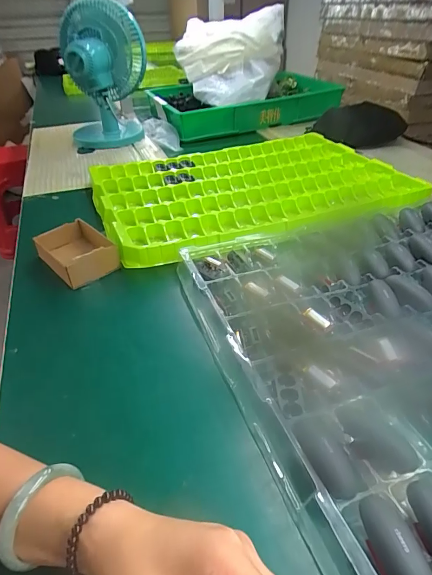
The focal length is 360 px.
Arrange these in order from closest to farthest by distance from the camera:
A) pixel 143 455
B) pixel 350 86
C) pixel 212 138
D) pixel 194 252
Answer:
pixel 143 455
pixel 194 252
pixel 212 138
pixel 350 86

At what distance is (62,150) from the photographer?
1.01 m

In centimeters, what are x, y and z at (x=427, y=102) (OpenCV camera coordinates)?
(73.1, -64.1, 129.3)

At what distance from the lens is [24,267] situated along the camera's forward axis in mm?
553

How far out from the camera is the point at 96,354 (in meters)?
0.43

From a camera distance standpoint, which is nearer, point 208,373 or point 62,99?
point 208,373

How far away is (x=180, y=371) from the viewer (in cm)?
40.7

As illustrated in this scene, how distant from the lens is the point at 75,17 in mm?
1149

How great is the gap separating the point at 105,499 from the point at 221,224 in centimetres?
48.5

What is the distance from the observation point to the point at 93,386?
0.39 m

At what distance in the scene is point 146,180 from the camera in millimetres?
759

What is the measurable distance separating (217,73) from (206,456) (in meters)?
1.00

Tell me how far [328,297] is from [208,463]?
0.796 ft

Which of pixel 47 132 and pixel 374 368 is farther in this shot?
pixel 47 132

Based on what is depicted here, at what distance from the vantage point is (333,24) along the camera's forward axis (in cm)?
154.3

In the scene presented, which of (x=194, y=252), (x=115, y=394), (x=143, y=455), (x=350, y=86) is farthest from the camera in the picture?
(x=350, y=86)

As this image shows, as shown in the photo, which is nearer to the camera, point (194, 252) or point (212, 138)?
point (194, 252)

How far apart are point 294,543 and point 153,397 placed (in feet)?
0.61

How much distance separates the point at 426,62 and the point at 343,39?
0.41 metres

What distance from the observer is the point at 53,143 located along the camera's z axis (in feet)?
3.50

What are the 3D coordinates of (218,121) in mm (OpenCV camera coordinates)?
(5, -446, 993)

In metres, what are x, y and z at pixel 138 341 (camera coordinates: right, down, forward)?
(-0.096, 0.067, 0.449)

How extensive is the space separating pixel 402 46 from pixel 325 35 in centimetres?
48.4
